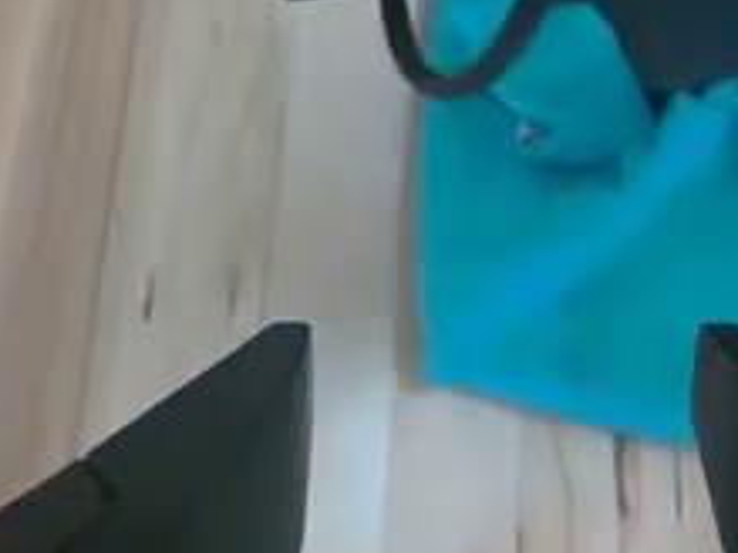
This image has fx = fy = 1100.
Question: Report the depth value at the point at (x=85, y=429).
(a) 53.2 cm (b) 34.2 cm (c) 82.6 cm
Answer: b

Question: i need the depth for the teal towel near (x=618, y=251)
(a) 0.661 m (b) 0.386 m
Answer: b

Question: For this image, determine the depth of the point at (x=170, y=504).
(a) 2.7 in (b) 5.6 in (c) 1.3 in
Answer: a

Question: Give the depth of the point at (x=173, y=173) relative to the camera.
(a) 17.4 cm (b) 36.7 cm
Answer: b

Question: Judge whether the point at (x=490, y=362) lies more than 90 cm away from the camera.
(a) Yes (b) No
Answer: b

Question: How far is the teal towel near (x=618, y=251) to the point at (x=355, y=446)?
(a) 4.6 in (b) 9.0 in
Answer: a

